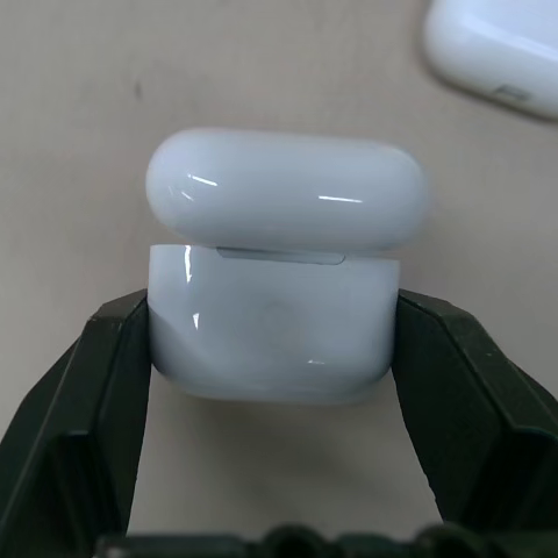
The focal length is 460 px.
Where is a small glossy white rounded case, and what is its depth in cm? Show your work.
Pixel: (273, 310)
Edge pixels: (273, 400), (290, 135)
Apparent size = √((290 - 273)² + (400 - 135)²) = 266 px
Actual size ≈ 4.8 cm
Depth = focal length × actual size / apparent size = 460 × 4.8 / 266 = 8.3 cm
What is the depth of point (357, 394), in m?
0.086
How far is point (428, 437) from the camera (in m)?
0.075
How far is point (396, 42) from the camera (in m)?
0.118
